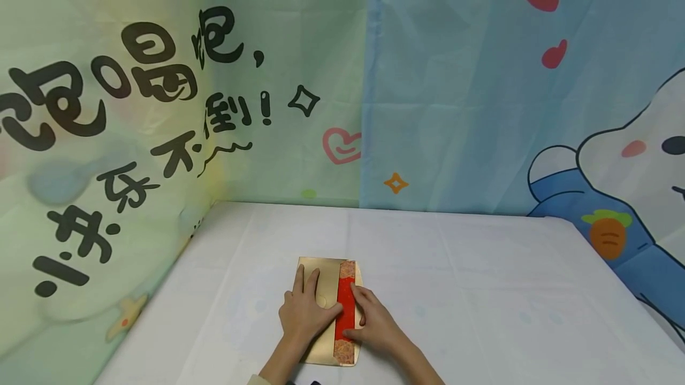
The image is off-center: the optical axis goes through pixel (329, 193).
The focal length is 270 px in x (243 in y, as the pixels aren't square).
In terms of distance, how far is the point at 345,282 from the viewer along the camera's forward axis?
55.5cm

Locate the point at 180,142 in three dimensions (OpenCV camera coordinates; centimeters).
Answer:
(-29.2, -11.1, 52.3)

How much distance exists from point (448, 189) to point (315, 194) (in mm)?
363

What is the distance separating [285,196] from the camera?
787mm

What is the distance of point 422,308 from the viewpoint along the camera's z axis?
535 millimetres

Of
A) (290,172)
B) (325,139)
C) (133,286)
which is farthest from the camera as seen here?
(290,172)

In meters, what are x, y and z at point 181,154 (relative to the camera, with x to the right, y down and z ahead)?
(-0.296, -0.086, 0.535)

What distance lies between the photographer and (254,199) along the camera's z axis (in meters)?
0.798

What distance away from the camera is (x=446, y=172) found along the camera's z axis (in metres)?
0.661

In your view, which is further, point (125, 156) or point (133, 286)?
point (133, 286)

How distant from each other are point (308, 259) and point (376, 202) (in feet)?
0.909

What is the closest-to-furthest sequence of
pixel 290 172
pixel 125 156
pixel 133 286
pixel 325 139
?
pixel 125 156, pixel 133 286, pixel 325 139, pixel 290 172

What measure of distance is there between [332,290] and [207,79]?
1.751 ft

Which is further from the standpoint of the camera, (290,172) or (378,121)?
(290,172)

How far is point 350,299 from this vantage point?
531 millimetres

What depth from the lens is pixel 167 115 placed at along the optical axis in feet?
1.573

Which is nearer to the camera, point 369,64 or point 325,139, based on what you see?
point 369,64

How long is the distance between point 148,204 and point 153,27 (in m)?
0.348

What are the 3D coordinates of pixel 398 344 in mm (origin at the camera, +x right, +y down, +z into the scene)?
(109, 265, 419)

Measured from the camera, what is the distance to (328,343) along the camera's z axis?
0.476 metres

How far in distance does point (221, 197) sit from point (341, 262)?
423mm

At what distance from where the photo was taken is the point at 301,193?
77.3 centimetres

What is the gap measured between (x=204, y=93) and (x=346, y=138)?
31.8 centimetres
